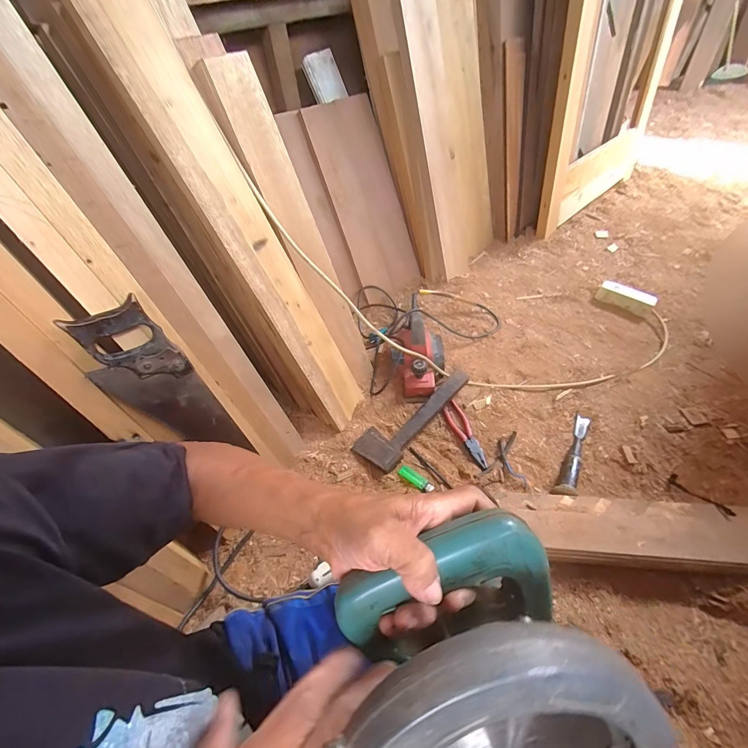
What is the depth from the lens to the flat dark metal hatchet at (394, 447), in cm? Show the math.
Opposite edges: (460, 370), (376, 468)
Physical size across the line of sight: about 31.6 cm
Size in the image = sqrt((460 - 376)^2 + (468 - 370)^2) = 129 px
Focal length: about 340 px
Depth = focal length * physical size / size in the image = 340 * 31.6 / 129 = 83.3 cm
